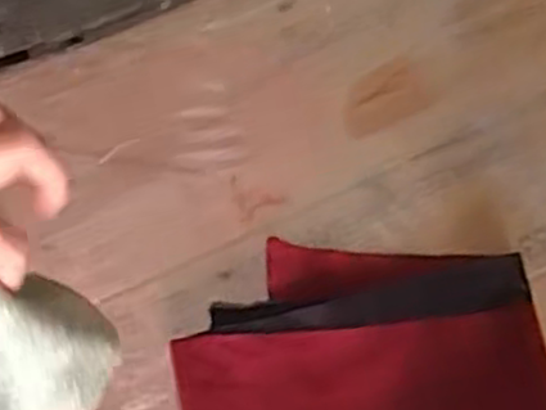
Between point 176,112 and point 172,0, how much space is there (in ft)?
0.41

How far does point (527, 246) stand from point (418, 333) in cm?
12.7

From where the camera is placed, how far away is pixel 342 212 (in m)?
0.74

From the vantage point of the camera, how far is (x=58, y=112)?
28.12 inches

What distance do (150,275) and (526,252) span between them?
294mm

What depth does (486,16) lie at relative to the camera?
82.1cm

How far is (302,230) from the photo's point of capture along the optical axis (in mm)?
733

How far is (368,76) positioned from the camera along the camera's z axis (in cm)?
77.9

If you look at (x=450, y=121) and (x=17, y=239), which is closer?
(x=17, y=239)

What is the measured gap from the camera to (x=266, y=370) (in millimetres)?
677

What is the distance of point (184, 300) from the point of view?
694mm

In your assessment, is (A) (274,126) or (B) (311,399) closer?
(B) (311,399)

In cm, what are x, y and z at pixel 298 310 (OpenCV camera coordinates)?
(1.7, 7.8, 69.8)

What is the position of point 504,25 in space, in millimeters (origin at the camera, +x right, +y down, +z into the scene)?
(197, -157, 823)

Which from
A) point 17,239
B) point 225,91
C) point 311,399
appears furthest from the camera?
point 225,91

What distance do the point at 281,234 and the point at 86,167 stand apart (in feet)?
0.53

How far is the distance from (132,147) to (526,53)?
1.149 feet

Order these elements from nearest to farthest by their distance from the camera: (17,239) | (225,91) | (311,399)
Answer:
(17,239) → (311,399) → (225,91)

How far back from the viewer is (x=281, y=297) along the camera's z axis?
0.70m

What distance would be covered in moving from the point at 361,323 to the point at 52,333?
316mm

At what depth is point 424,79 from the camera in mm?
788

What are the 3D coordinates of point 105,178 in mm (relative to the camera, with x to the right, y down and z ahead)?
(-132, -21, 709)
